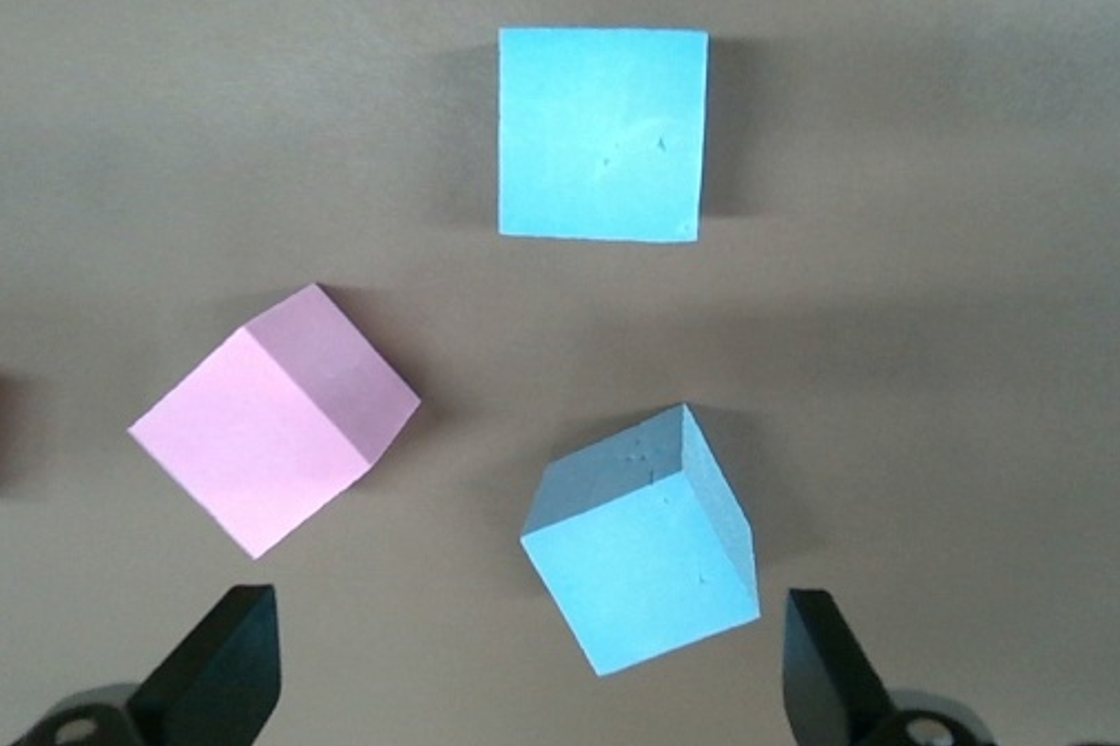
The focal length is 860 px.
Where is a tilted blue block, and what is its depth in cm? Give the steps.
Location: (640, 541)
Edges: (591, 446), (689, 642)
Apparent size = sqrt((689 - 591)**2 + (642 - 446)**2) = 219 px
Real size ~ 7.9 cm
Distance from the camera = focal length * real size / apparent size = 860 * 7.9 / 219 = 31.0 cm
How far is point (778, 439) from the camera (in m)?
0.33
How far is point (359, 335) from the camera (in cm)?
33.6
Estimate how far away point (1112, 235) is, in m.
0.30
